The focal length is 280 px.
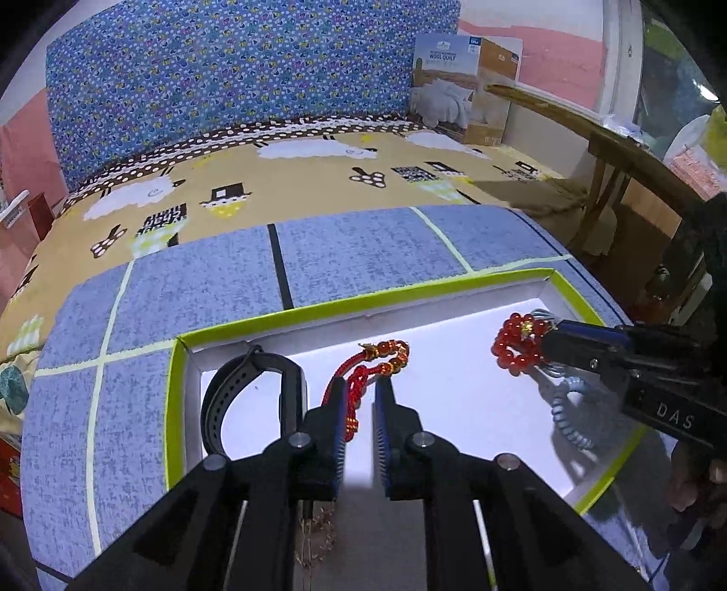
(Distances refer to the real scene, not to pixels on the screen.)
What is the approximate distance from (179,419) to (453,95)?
4.286 feet

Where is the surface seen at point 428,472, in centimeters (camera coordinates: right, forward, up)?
(1.9, 6.6, -4.4)

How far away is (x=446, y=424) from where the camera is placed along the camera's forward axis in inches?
5.37

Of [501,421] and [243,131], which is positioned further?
[243,131]

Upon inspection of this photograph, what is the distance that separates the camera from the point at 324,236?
0.804ft

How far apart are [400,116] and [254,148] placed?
838 mm

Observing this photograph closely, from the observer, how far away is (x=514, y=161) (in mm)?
861

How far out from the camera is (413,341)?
0.568 feet

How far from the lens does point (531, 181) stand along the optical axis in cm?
68.1

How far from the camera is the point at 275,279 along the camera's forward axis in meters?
0.205

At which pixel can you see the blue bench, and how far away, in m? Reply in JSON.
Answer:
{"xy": [204, 282], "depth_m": 0.199}

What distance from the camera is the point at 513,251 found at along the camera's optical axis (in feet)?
0.847

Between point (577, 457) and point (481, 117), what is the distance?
126.3 centimetres

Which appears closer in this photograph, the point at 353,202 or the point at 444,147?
the point at 353,202

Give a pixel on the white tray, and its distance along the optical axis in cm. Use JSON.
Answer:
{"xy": [274, 323], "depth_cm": 14.3}

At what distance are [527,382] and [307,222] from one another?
0.233 meters

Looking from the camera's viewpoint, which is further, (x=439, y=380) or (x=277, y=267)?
(x=277, y=267)

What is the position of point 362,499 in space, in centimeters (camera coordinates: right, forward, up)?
(0.1, 10.8, -8.6)

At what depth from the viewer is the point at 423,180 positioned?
0.561m
